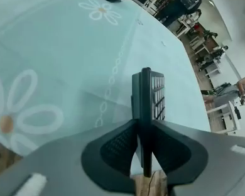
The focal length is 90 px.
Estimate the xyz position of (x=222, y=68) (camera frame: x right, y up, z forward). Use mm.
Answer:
(4829, 1177, 2851)

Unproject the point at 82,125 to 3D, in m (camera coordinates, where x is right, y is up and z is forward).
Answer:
(-0.059, -0.041, 0.142)

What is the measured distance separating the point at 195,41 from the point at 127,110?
20.185ft

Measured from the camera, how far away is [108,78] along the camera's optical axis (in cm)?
18.8

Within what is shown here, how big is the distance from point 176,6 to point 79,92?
256.6 centimetres

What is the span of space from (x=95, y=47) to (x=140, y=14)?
41.8cm

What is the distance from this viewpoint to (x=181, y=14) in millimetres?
1365

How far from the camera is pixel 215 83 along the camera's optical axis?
323.9cm

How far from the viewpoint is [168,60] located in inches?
13.72

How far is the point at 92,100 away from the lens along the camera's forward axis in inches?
6.32

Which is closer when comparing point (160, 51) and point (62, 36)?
point (62, 36)

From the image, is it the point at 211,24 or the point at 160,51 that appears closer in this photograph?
the point at 160,51

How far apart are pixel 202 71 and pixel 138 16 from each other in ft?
15.62

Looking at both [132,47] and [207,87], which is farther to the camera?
[207,87]

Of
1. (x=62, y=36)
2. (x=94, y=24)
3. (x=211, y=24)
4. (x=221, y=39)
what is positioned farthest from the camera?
(x=211, y=24)

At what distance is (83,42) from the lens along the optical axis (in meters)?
0.18

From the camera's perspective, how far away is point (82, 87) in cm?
15.9

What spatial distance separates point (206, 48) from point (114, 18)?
19.613 ft

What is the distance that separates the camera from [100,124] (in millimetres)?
156

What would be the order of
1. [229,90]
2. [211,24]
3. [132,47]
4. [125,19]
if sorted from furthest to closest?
[211,24]
[229,90]
[125,19]
[132,47]

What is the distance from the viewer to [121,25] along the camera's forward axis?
0.27m

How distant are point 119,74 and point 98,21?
179 mm

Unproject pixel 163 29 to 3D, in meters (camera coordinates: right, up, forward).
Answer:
(0.259, 0.456, 0.480)
